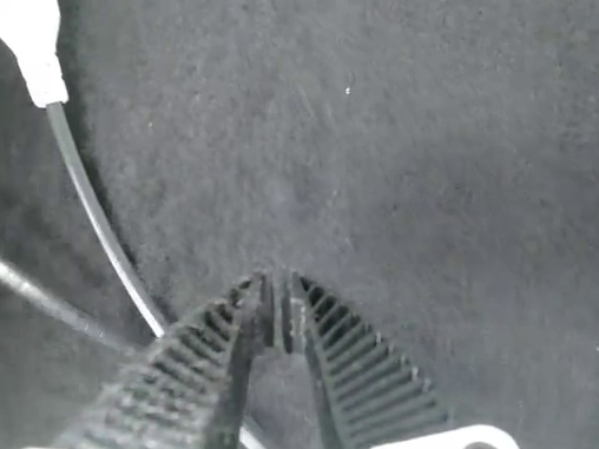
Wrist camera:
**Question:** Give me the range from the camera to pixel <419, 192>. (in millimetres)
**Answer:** Roughly 156 mm.

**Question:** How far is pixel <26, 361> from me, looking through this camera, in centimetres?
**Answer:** Approximately 17.4 cm.

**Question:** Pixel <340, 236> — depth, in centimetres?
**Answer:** I'd estimate 16.0 cm.

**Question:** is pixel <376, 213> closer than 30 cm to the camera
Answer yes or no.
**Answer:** yes

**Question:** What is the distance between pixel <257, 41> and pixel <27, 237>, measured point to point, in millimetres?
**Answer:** Looks like 93 mm.

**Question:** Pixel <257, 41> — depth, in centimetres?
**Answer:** About 15.7 cm.

